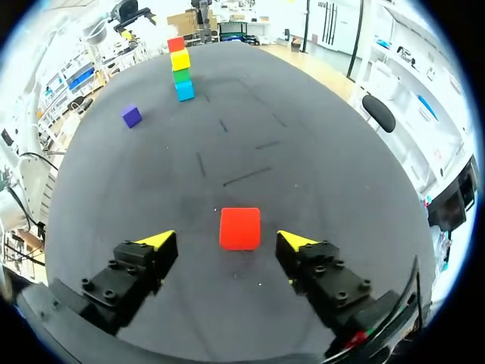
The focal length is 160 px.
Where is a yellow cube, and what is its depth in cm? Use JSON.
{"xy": [180, 60], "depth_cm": 21.2}
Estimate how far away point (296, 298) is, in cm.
10.3
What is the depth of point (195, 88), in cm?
29.4
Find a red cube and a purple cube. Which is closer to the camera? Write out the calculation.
Red cube: pixel (239, 233), depth ≈ 11.2 cm
Purple cube: pixel (132, 117), depth ≈ 22.8 cm
Compare the depths: 11.2 < 22.8
Closer to the camera: red cube
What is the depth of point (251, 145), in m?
0.20
